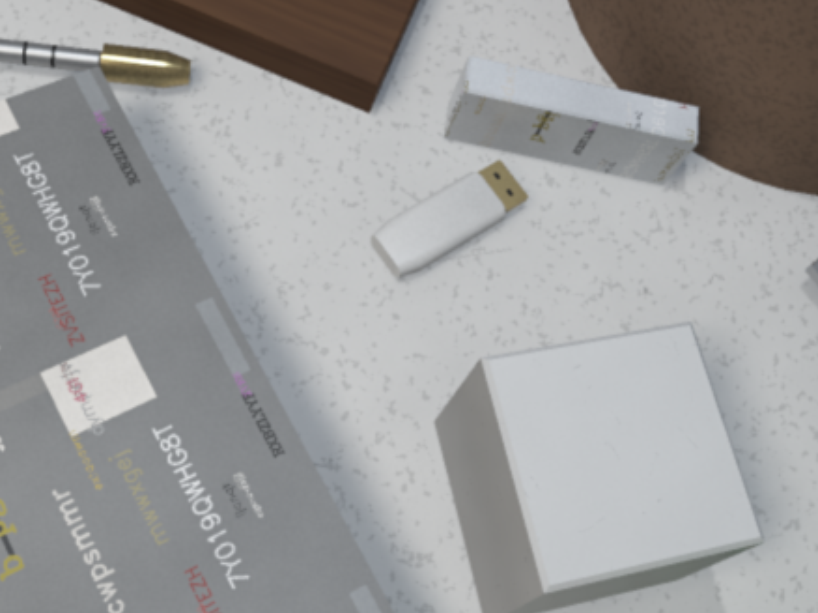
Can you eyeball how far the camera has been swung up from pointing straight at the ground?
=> Approximately 24°.
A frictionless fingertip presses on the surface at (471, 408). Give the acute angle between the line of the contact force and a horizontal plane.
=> Approximately 0°.
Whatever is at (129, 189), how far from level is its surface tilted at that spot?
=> Approximately 0°.
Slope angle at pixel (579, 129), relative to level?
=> Approximately 90°.
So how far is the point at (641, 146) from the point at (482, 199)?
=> Approximately 1.9 inches.
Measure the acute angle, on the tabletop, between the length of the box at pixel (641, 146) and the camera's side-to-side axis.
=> Approximately 7°.
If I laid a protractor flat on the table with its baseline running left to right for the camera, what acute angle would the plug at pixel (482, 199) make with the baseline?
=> Approximately 36°.
